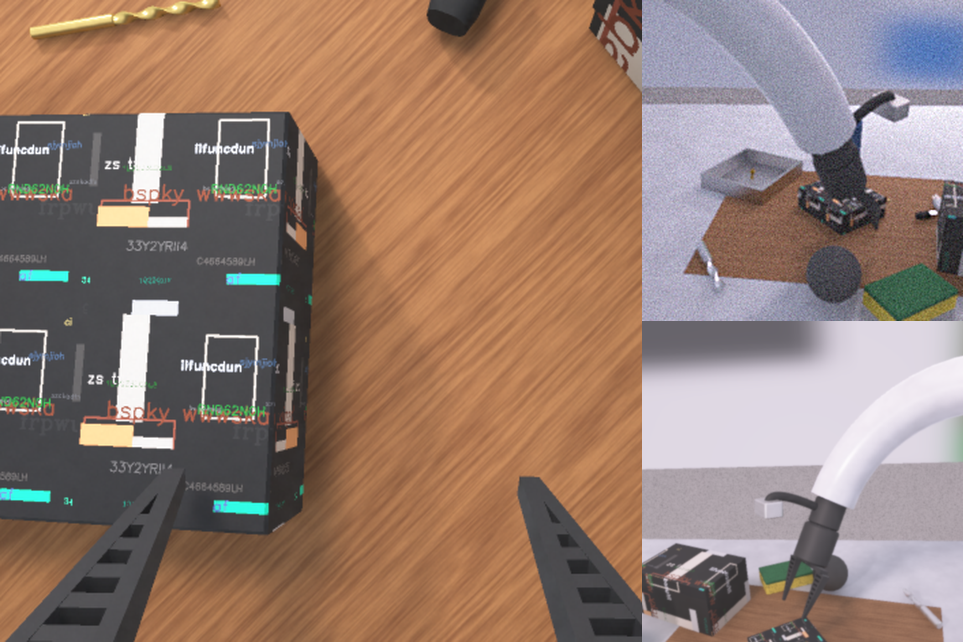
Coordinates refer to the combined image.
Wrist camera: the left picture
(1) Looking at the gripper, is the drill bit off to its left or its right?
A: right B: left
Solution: B
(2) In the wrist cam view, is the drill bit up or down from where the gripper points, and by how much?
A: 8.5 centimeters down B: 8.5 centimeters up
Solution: B
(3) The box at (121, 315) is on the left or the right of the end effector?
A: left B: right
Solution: A
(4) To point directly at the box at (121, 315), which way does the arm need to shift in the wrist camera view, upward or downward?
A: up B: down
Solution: A
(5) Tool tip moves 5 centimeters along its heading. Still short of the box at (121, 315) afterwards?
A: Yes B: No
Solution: B
